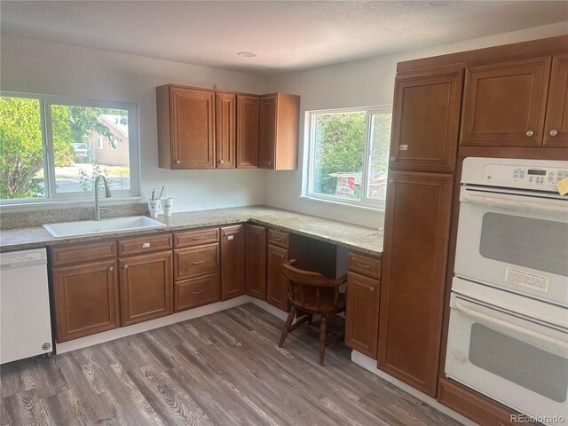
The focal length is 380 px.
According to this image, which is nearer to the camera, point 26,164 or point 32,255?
point 32,255

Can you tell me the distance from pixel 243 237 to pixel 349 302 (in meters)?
1.34

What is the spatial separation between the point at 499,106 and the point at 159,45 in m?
2.48

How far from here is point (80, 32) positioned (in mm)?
2695

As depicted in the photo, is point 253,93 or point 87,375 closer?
point 87,375

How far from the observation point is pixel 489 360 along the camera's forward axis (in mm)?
2059

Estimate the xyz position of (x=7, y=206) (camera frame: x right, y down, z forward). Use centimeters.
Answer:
(-217, -5, 298)

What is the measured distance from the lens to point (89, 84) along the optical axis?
3.24 meters

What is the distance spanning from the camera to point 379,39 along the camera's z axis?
2.66m

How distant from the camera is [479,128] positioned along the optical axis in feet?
6.57

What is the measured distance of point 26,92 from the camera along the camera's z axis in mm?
2980

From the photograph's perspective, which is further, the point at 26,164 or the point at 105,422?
the point at 26,164

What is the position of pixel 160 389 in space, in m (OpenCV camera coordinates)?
(-0.82, 1.16, 2.51)

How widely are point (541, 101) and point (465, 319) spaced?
119 centimetres

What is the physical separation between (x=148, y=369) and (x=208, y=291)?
960 mm

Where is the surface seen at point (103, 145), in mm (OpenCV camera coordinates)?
(-1621, -602, 3420)

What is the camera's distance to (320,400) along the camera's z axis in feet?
8.00

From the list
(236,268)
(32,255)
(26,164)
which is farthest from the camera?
(236,268)

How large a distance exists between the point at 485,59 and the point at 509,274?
1.12 meters

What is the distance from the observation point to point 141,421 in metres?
2.22

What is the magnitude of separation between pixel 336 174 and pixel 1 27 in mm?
2853

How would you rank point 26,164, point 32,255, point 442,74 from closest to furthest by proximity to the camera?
1. point 442,74
2. point 32,255
3. point 26,164

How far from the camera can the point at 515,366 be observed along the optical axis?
1.96 meters
